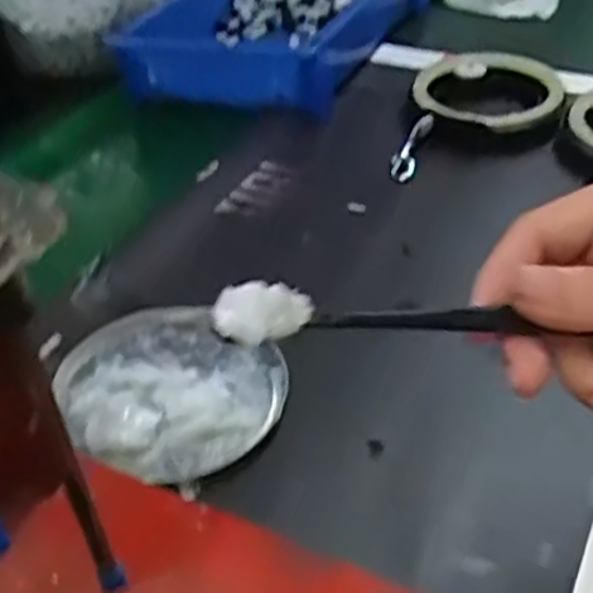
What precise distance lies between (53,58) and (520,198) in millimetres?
451

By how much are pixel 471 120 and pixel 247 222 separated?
0.666 feet

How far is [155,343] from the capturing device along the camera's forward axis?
0.511 m

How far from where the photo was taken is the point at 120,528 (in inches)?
13.85

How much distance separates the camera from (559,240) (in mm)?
311

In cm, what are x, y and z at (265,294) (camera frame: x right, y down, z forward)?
(-0.9, -0.1, 24.8)

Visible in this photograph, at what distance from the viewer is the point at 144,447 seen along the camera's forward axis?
1.442 feet

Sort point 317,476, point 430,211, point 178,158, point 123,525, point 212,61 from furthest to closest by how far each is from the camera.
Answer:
point 178,158 > point 212,61 > point 430,211 > point 317,476 > point 123,525

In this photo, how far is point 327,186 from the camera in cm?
62.5

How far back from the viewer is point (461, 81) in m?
0.732

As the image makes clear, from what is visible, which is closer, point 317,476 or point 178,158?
point 317,476

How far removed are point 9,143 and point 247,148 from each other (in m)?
0.332

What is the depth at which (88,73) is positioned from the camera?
2.698 ft

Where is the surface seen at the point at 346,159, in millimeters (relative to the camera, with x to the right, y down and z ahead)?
(39, -105, 649)

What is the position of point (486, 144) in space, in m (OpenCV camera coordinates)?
(0.150, -0.120, 0.663)

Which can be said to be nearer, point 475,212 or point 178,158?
point 475,212

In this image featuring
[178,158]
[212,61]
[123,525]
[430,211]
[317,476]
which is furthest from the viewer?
[178,158]

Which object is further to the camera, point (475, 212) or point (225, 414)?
point (475, 212)

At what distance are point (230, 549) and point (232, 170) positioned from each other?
401mm

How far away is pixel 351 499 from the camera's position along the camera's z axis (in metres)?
0.425

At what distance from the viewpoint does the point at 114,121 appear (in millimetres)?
851

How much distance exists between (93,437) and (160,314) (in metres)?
0.106

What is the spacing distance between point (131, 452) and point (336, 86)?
1.275 feet
